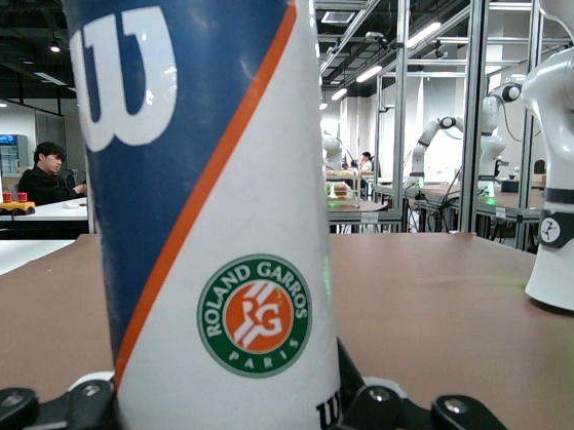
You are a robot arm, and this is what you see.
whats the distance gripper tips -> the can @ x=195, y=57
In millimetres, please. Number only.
124
